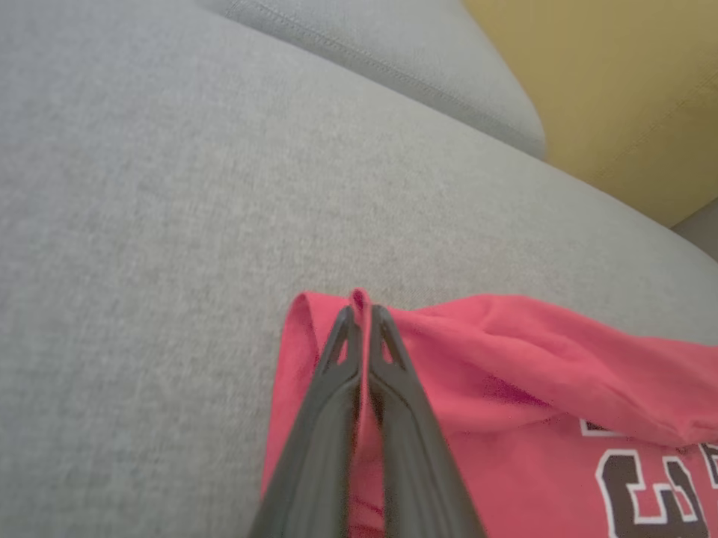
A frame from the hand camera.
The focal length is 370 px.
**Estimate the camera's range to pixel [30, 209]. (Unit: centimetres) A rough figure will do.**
11 centimetres

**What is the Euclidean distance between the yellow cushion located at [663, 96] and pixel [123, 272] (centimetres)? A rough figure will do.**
71 centimetres

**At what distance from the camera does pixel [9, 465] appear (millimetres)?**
78 millimetres

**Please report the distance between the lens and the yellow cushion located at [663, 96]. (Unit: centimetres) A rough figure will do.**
53 centimetres

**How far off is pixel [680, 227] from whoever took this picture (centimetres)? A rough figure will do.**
73 centimetres

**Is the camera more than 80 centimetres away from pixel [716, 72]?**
No

